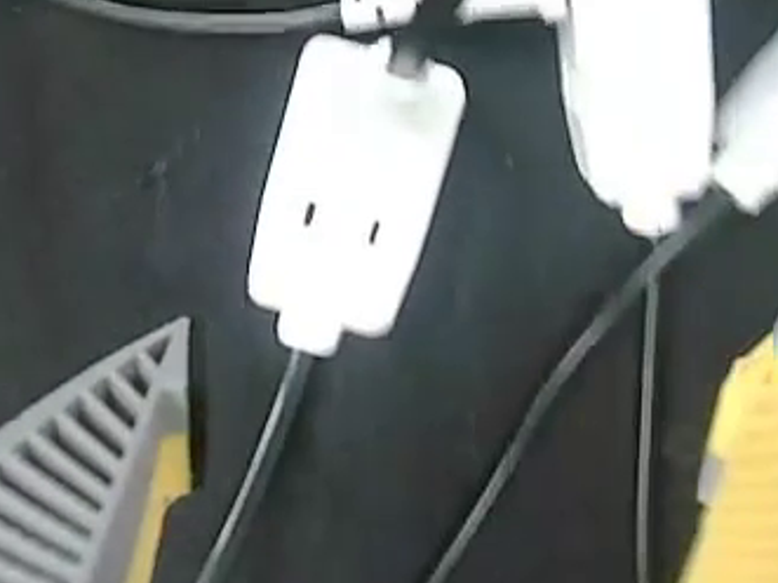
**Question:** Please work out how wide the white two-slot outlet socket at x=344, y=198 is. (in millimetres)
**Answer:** 29 millimetres.

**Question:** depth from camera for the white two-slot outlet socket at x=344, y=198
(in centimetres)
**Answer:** 18.3 centimetres.

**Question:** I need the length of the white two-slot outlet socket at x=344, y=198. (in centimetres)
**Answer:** 5.7 centimetres.

